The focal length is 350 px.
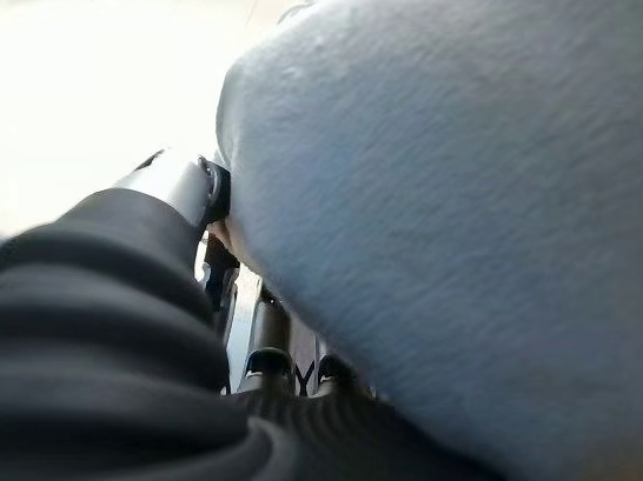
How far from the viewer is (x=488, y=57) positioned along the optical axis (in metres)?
0.065

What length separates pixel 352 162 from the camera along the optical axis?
0.235 feet

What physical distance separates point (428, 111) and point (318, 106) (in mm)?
23

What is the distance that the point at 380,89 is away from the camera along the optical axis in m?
0.070

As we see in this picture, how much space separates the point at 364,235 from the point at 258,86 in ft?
0.145

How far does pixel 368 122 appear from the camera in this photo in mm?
71

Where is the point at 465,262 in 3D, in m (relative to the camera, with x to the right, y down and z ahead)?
(0.025, 0.004, 0.063)

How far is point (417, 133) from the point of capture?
67 millimetres

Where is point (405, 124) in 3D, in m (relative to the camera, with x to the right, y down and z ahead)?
(0.016, -0.022, 0.068)

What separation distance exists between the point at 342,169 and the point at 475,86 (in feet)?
0.090

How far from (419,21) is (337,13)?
18 millimetres

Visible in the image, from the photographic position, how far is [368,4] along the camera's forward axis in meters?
0.075

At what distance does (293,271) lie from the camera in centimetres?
7.7

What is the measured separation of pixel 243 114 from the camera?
0.278 ft

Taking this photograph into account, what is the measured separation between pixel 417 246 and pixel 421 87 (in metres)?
0.030

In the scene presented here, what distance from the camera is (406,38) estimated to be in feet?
0.230

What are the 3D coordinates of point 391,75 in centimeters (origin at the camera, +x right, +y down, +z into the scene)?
(1.4, -3.2, 7.0)
